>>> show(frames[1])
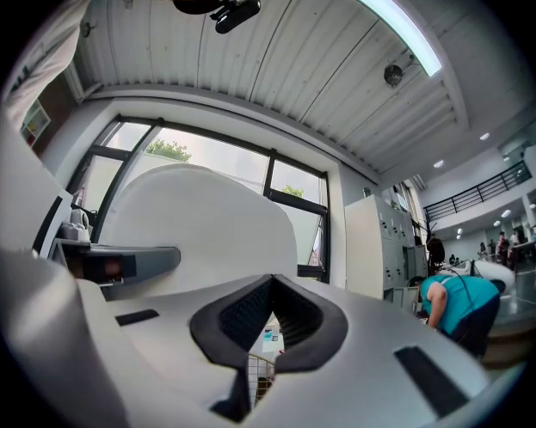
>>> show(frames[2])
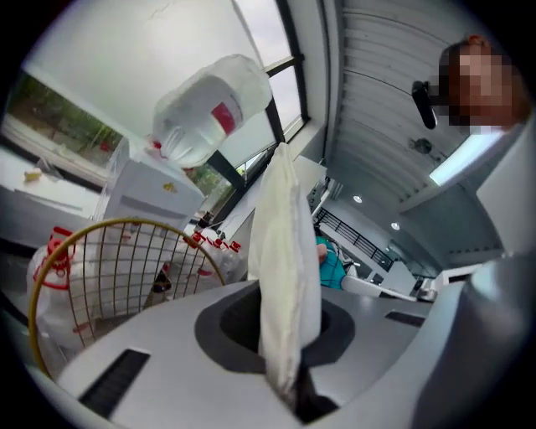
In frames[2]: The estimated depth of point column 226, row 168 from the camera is 1.2 m.
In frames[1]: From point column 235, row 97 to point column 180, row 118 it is 0.8 m.
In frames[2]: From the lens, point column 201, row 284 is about 1.0 m away.
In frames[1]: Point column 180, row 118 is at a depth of 1.3 m.
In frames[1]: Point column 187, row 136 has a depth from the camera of 1.4 m.
